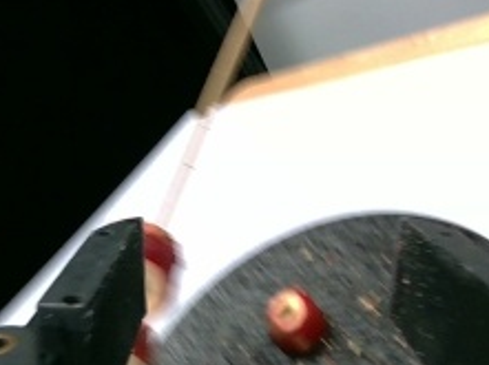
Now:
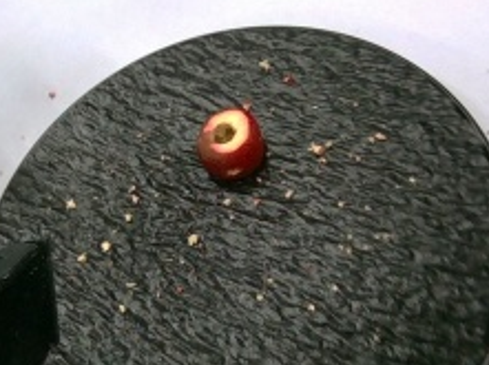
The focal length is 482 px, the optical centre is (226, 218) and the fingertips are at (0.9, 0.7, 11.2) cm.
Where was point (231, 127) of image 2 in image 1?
[291, 308]
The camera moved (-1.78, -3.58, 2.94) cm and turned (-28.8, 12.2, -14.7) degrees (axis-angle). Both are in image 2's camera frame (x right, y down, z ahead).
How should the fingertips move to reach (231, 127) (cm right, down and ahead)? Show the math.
Same point in image 1: (291, 308)
Lens distortion: small
Corrected for the turn = (291, 308) rotated by (28.8, -12.2, 14.7) degrees = (194, 62)
Shift in y = 62 - 127 = -65 px
Pixels from centre = 62 - 218 = -156 px
Depth = (focal length · move down - pixels from centre · move ahead) / shift = (482 · (-3.58) - (-156) · 2.94) / (-65) = (-1725.56 - (-458.64)) / (-65) = -1266.92 / (-65) = 19.5 cm
Right of the camera = (x - centre x) · depth / focal length = (231 - 226) · 19.5 / 482 = 0.2 cm
Down from the camera = (y - centre y) · depth / focal length = (127 - 218) · 19.5 / 482 = -3.7 cm
Offset = (right, down, depth) - fingertips = (0.2, -3.7, 19.5) - (0.9, 0.7, 11.2) = (-0.7, -4.4, 8.3) cm
If I closed now, would that point be between the fingertips? no
